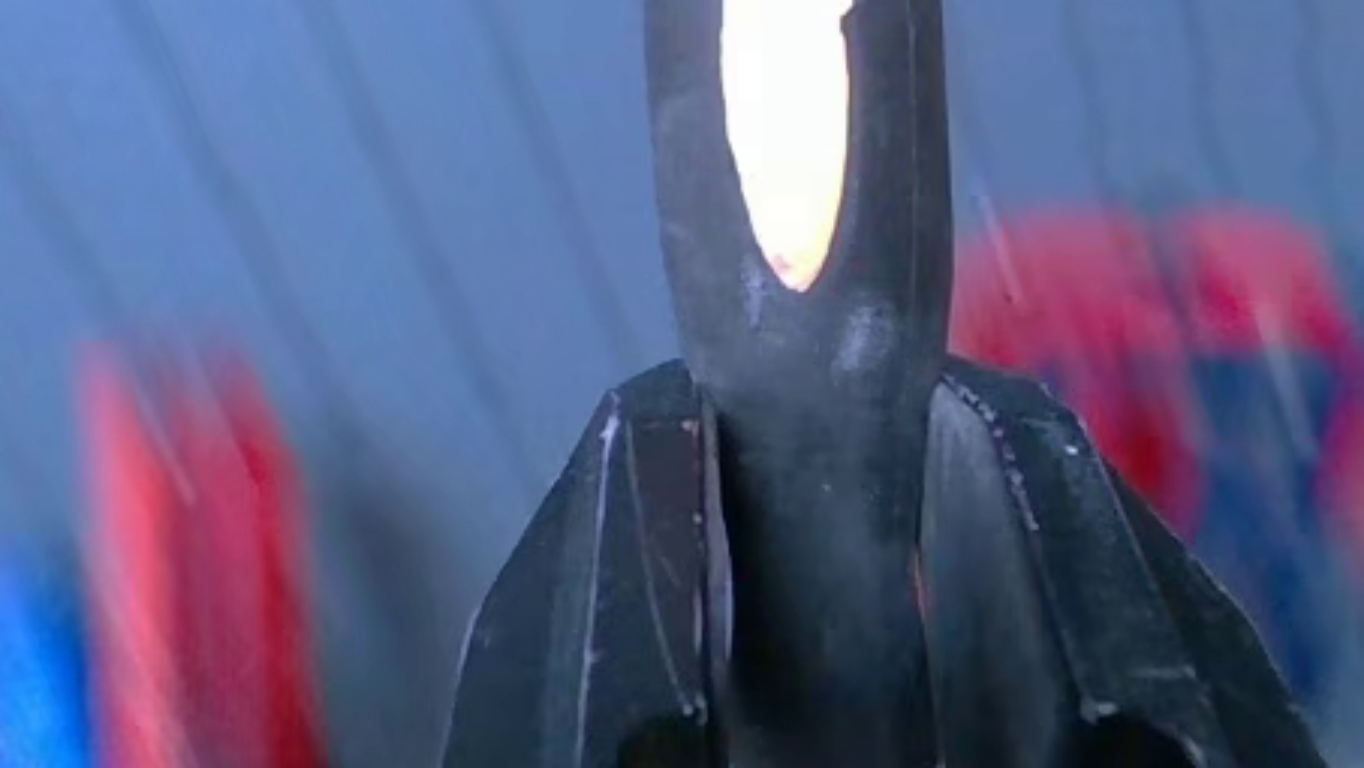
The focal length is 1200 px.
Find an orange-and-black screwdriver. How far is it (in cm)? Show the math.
Position in the image: (787, 176)
Endpoints: (678, 320), (945, 307)
Span in the image = √((945 − 678)² + (320 − 307)²) = 267 px
Actual span ≈ 2.1 cm
Distance = focal length × actual span ÷ span in the image = 1200 × 2.1 ÷ 267 = 9.4 cm
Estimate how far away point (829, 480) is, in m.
0.090
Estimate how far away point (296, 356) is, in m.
0.213
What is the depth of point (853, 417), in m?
0.089
